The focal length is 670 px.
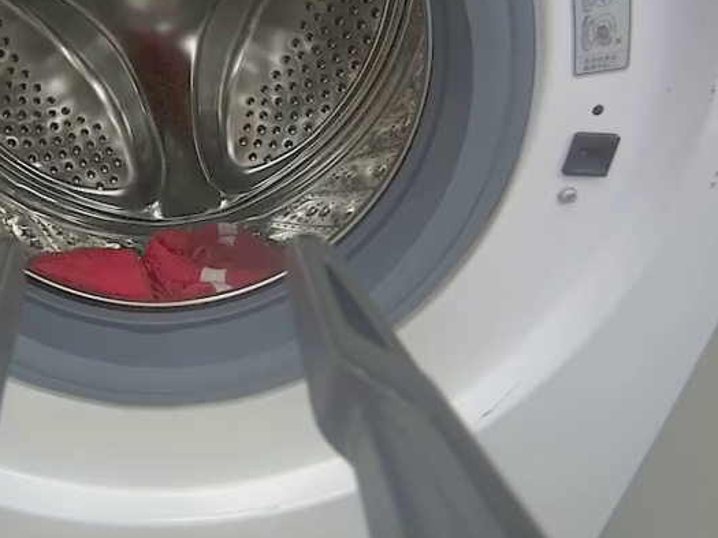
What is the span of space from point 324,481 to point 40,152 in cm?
47.4

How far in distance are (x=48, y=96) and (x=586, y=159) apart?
526 millimetres

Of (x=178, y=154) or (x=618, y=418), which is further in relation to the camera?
(x=178, y=154)

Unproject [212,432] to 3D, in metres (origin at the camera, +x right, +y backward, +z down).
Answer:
(-0.090, -0.417, 0.102)

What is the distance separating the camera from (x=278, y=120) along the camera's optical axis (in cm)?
73.5

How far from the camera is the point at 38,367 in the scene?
1.170 ft

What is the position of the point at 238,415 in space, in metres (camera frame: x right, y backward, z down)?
(-0.073, -0.415, 0.091)

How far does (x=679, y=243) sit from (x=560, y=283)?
0.059 meters

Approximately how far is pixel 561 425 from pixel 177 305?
0.249 metres

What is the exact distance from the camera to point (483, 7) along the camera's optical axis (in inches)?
12.35

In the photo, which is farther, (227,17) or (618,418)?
(227,17)

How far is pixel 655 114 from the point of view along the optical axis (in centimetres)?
36.4

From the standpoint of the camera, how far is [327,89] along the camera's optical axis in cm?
73.5

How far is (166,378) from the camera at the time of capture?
0.385 metres

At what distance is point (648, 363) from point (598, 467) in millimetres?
84

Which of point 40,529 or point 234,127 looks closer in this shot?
point 40,529

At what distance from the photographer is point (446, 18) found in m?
0.359

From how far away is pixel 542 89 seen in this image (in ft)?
1.139

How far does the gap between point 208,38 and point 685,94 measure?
0.454m

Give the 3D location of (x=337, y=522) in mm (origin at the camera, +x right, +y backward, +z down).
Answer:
(-16, -454, 162)

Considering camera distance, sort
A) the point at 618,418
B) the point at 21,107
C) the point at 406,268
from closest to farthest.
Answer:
the point at 406,268
the point at 618,418
the point at 21,107

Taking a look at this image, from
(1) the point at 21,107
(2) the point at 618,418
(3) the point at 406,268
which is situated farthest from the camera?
(1) the point at 21,107

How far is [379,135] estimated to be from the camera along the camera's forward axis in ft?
2.330
